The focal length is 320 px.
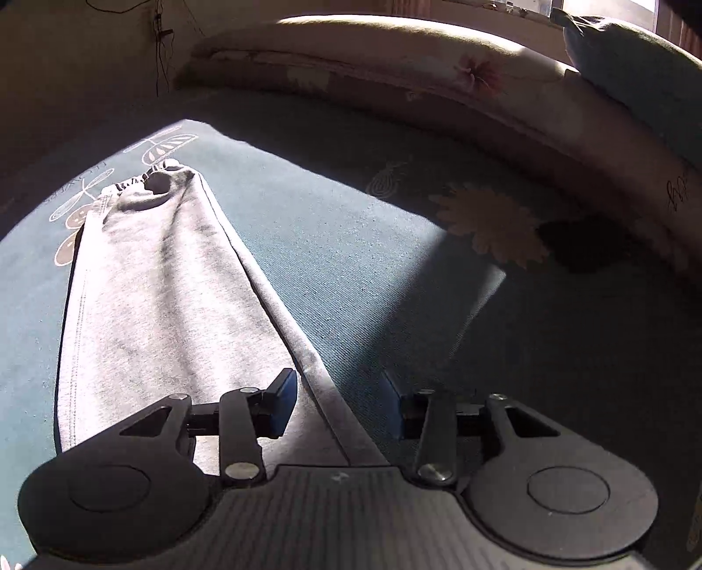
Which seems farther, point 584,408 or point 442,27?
point 442,27

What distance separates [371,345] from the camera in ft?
0.725

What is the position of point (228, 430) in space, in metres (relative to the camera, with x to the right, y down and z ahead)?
(-0.027, 0.032, 0.072)

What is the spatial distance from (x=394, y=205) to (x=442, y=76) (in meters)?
0.282

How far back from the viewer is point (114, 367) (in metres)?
0.198

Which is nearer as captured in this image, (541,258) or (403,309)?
(403,309)

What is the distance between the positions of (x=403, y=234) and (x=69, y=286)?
1.128ft

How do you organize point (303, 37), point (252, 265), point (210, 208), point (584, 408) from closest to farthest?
point (584, 408)
point (252, 265)
point (210, 208)
point (303, 37)

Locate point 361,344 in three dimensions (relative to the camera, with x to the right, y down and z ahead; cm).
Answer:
(1.5, 3.0, 22.1)

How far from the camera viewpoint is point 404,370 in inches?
8.25

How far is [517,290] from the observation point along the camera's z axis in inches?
10.15

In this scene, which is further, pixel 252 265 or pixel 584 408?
pixel 252 265

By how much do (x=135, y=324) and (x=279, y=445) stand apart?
0.150m

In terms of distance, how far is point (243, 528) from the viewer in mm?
40

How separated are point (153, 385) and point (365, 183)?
29.9cm

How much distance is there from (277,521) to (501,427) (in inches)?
2.23

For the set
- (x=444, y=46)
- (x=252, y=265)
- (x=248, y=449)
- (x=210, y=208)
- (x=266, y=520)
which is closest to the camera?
(x=266, y=520)

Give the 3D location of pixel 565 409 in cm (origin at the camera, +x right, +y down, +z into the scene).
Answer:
(16.3, 7.9, 18.5)

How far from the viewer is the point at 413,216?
315mm

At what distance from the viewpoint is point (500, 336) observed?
0.746ft

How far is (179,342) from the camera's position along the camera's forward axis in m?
0.215

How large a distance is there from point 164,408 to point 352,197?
0.979 feet

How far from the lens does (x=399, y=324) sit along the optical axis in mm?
232
